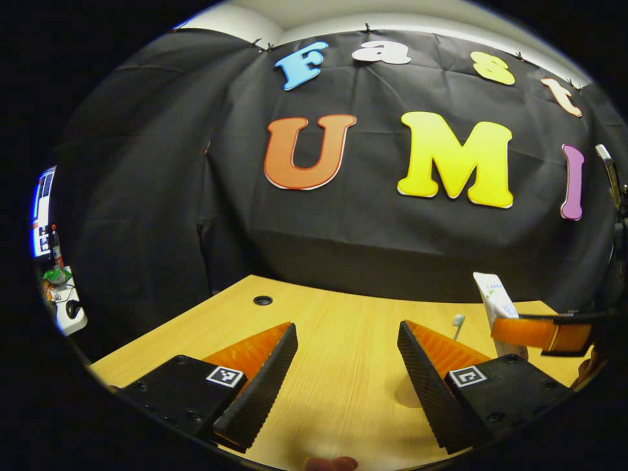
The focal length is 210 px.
Need depth of point <528, 237> from the camera. [centimeters] Format: JSON
Answer:
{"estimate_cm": 36.8}
Can you tell how far point <323, 359> is from the camera? [centimeters] Format: JSON
Answer:
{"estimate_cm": 30.7}
Check whether the distance from the camera to point <405, 379> exceeds 60 cm. Format: JSON
Answer:
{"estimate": false}
Tell me the distance from the viewpoint to point <351, 271>. [centimeters] Format: JSON
Answer:
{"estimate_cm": 56.5}
